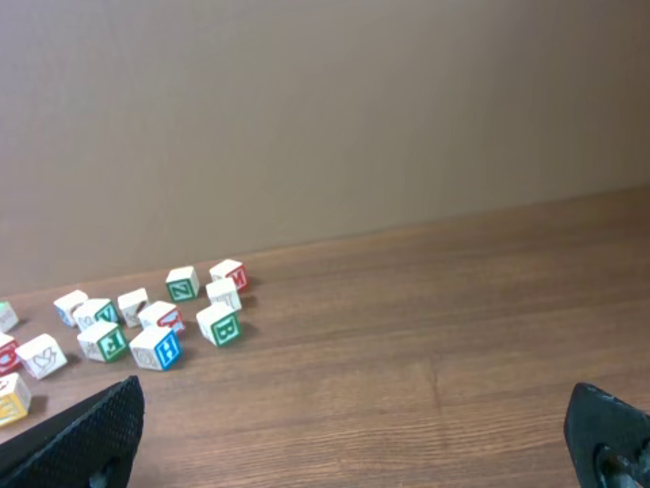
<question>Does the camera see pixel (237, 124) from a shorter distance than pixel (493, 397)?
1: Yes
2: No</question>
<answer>2</answer>
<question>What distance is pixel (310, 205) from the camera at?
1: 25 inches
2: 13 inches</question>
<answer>1</answer>
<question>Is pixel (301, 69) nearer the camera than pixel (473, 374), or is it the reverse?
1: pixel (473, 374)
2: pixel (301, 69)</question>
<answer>1</answer>
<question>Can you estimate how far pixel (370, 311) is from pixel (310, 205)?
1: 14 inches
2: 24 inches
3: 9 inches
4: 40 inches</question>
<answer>3</answer>
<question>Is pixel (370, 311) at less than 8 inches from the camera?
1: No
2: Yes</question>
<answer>1</answer>
